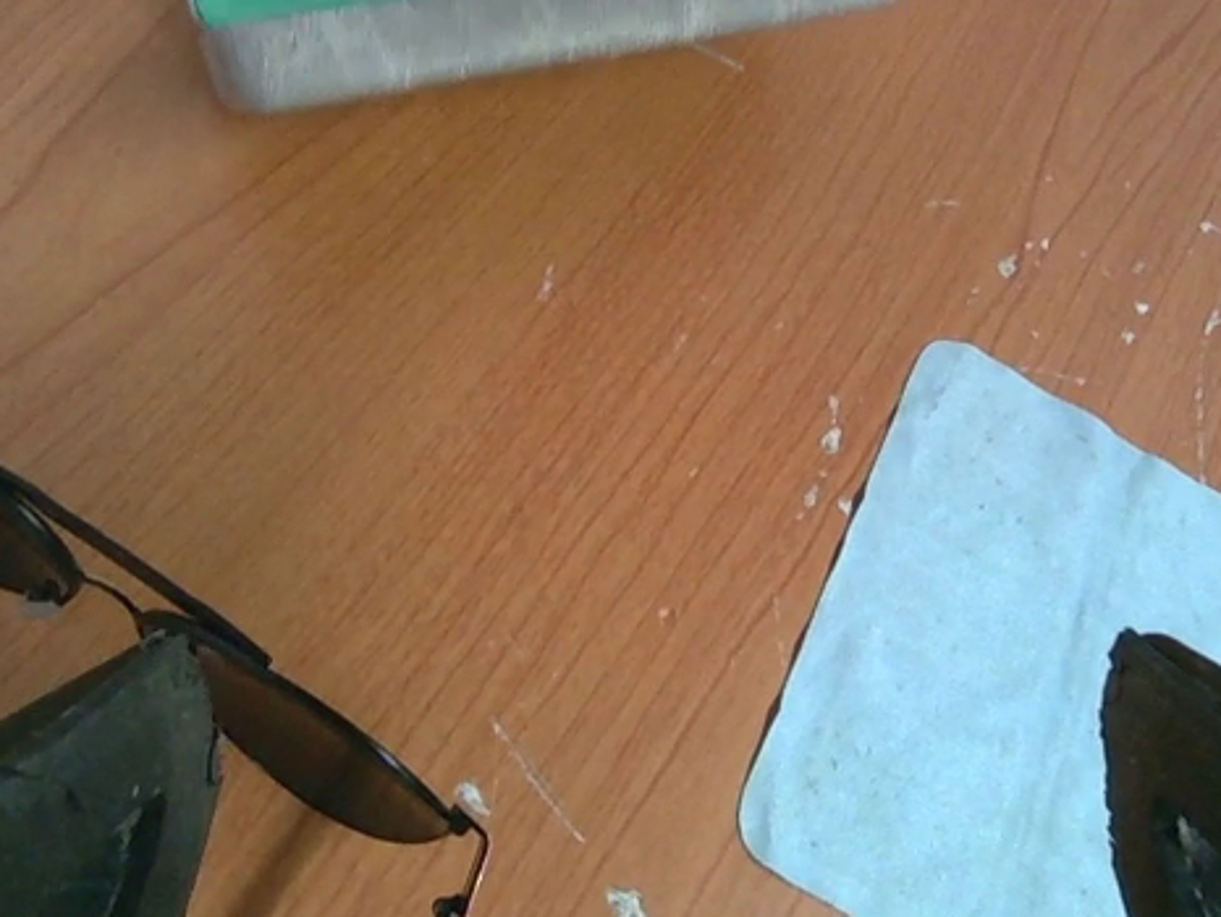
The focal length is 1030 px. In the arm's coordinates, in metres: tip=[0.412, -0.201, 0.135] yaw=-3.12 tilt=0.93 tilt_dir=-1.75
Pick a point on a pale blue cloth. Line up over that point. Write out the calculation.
Pale blue cloth: pixel (923, 789)
Spot straight below the gripper: (496, 779)
Offset right in the image ≈ 0.093 m
Offset up in the image ≈ -0.001 m
Image right, in the arm's axes = (cos(yaw), sin(yaw)) = (cos(-3.12), sin(-3.12)) = (-1.000, -0.022)
Image up, in the arm's axes = (-sin(yaw), cos(yaw)) = (0.022, -1.000)
Move = offset right × image right + offset up × image up = 0.093 × (-1.000, -0.022) + (-0.001) × (0.022, -1.000) = (-0.093, -0.001) m
Goal = tip + move = (0.412, -0.201) + (-0.093, -0.001) = (0.319, -0.202) m
Distance to move = √((-0.093)² + (-0.001)²) = 0.093 m
Lined up already (within 0.02 m)? 0.093 ≥ 0.02, so no
